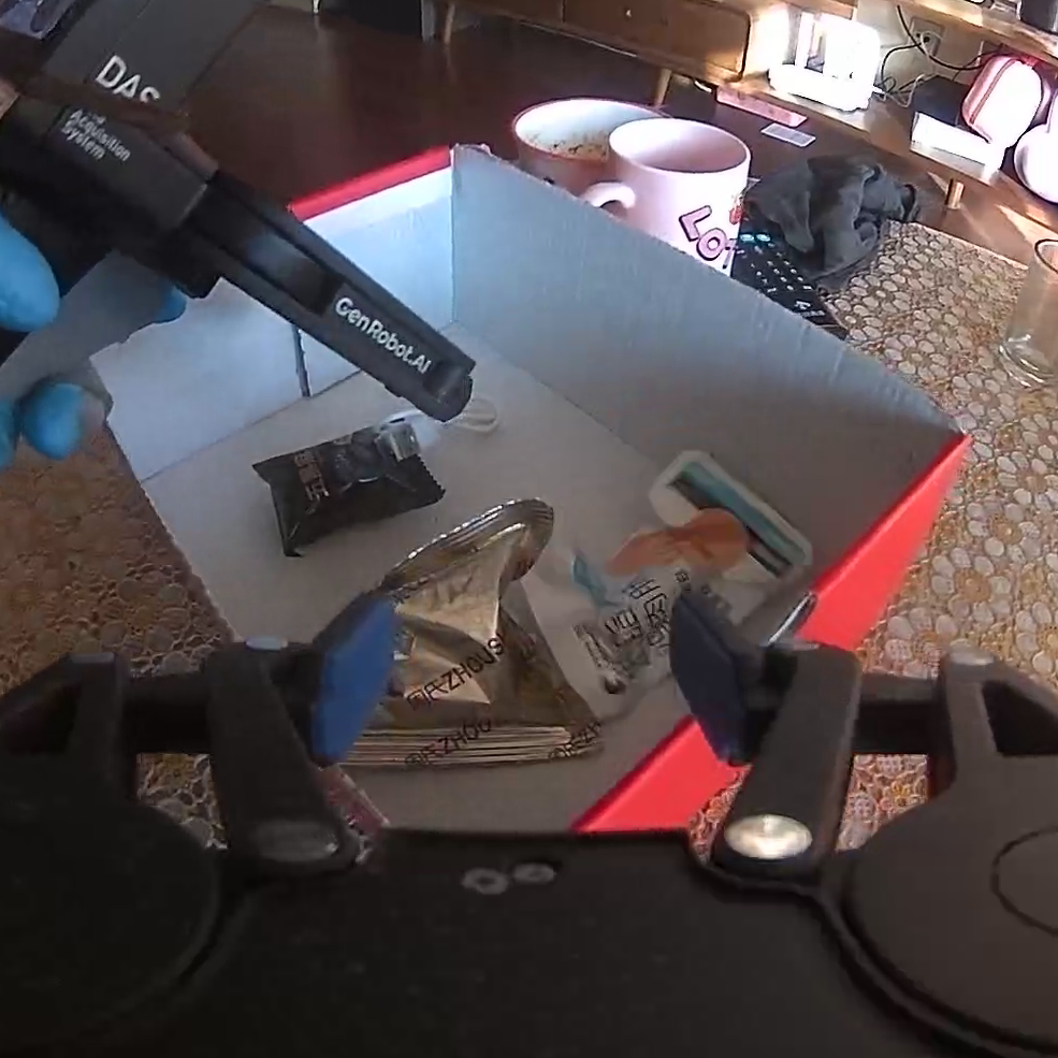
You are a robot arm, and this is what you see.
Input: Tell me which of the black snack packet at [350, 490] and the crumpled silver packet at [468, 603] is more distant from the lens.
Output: the black snack packet
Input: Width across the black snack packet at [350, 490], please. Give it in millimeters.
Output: 38 mm
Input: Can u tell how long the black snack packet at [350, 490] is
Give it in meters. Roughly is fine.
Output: 0.07 m
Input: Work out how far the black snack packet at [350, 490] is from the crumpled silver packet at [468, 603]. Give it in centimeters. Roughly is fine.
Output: 9 cm
